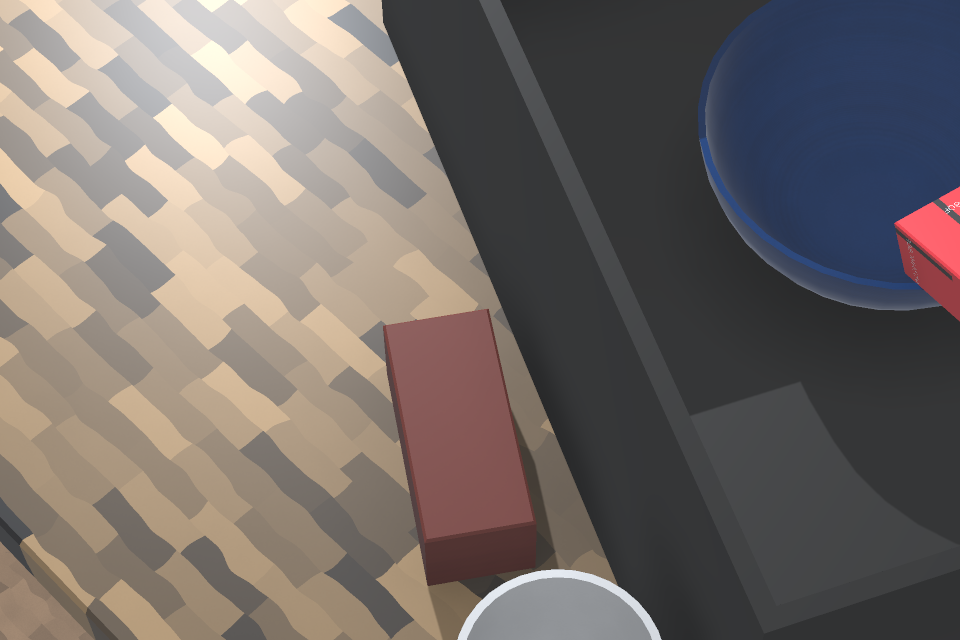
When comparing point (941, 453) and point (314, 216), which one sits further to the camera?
point (314, 216)

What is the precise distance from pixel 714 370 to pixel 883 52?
0.541 feet

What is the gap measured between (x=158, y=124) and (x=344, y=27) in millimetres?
97

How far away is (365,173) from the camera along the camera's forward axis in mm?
978

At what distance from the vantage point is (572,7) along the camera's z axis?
102.2 centimetres

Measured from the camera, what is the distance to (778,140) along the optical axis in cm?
96.7

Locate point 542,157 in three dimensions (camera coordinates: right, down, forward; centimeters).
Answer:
(2.2, -5.7, 78.2)

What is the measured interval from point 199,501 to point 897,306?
28.7 cm

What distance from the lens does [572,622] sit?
31.08 inches

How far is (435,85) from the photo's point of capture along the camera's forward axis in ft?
3.087

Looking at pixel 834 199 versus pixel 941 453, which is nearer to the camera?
pixel 941 453

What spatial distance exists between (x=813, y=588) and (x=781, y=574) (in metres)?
0.013

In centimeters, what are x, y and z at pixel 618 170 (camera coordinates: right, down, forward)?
(6.0, -6.5, 97.3)

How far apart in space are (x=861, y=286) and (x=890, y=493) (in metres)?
0.085

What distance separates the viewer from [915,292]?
868 mm

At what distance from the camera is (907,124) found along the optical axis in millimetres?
976

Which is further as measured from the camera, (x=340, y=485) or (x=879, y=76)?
(x=879, y=76)

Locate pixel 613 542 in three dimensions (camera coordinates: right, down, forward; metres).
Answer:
(0.051, 0.085, 0.856)

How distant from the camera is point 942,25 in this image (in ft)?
3.142

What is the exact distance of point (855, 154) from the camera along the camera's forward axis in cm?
97.2

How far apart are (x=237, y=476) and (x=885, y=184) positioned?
303mm
